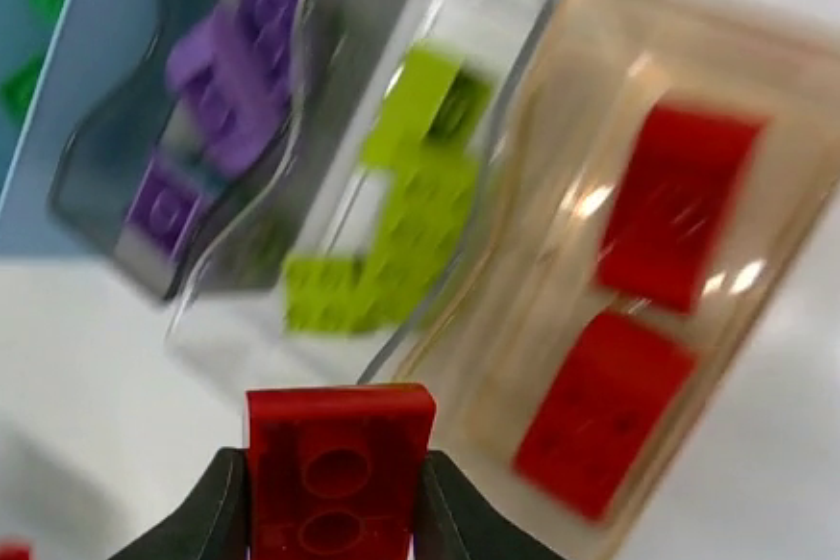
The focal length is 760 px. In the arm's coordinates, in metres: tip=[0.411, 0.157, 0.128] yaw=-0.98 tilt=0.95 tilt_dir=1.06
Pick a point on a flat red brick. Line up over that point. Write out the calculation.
Flat red brick: pixel (333, 510)
Spot straight below the gripper: (336, 465)
Error right in the picture ≈ 0.006 m
Error up in the picture ≈ -0.006 m
Picture right, in the arm's axes = (cos(yaw), sin(yaw)) = (cos(-0.98), sin(-0.98)) = (0.557, -0.830)
Picture up, in the arm's axes = (-sin(yaw), cos(yaw)) = (0.830, 0.557)
Move = error right · picture right + error up · picture up = 0.006 · (0.557, -0.830) + (-0.006) · (0.830, 0.557) = (-0.002, -0.008) m
New position = tip + move = (0.411, 0.157) + (-0.002, -0.008) = (0.409, 0.149) m
Length of the move = √((-0.002)² + (-0.008)²) = 0.008 m
Lined up before moving (within 0.02 m)? 0.008 < 0.02, so yes
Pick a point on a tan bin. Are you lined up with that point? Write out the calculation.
Tan bin: pixel (808, 68)
Spot straight below the gripper: (336, 465)
Error right in the picture ≈ 0.077 m
Error up in the picture ≈ 0.102 m
Picture right, in the arm's axes = (cos(yaw), sin(yaw)) = (cos(-0.98), sin(-0.98)) = (0.557, -0.830)
Picture up, in the arm's axes = (-sin(yaw), cos(yaw)) = (0.830, 0.557)
Move = error right · picture right + error up · picture up = 0.077 · (0.557, -0.830) + 0.102 · (0.830, 0.557) = (0.128, -0.007) m
New position = tip + move = (0.411, 0.157) + (0.128, -0.007) = (0.539, 0.150) m
Length of the move = √(0.128² + (-0.007)²) = 0.128 m
Lined up (within 0.02 m)? 0.128 ≥ 0.02, so no
